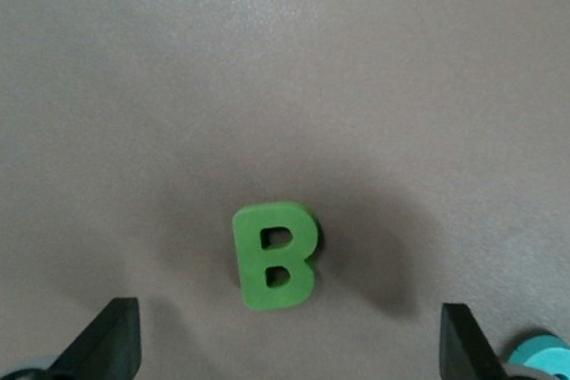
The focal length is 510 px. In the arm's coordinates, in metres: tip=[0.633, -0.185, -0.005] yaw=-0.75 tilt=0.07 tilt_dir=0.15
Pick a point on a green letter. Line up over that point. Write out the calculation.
Green letter: pixel (276, 272)
Going straight down, the gripper lands at: (291, 326)
Error right in the image: about -0.004 m
Error up in the image: about 0.019 m
Image right, in the arm's axes = (cos(yaw), sin(yaw)) = (cos(-0.75), sin(-0.75)) = (0.732, -0.682)
Image up, in the arm's axes = (-sin(yaw), cos(yaw)) = (0.682, 0.732)
Move = error right * image right + error up * image up = -0.004 * (0.732, -0.682) + 0.019 * (0.682, 0.732) = (0.010, 0.017) m
Target = tip + move = (0.633, -0.185) + (0.010, 0.017) = (0.643, -0.168) m
Distance to move = sqrt(0.010^2 + 0.017^2) = 0.01972 m
Lined up already (within 0.02 m)? 0.01972 < 0.02, so yes
